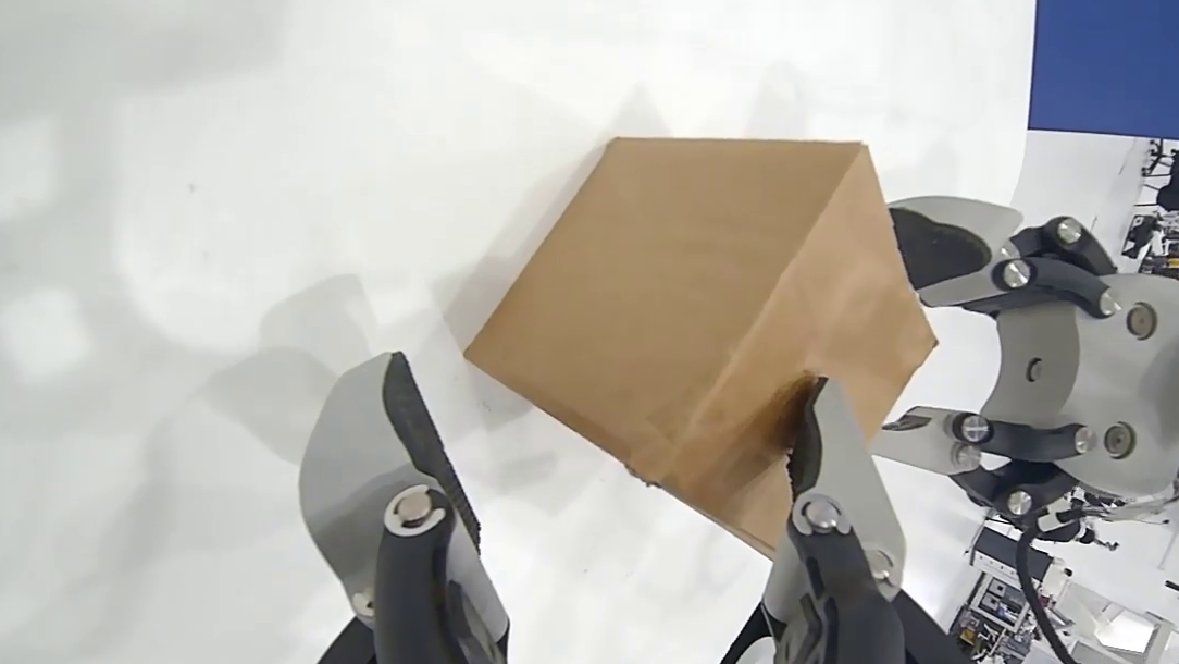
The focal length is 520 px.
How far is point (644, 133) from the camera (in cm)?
16.2
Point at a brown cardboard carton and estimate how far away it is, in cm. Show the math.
Pixel: (674, 320)
Opposite edges: (623, 462), (840, 143)
Apparent size = √((840 − 623)² + (462 − 143)²) = 386 px
Real size ≈ 8.1 cm
Distance = focal length × real size ÷ apparent size = 520 × 8.1 ÷ 386 = 10.9 cm
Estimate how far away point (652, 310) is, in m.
0.116
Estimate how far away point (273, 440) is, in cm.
11.9
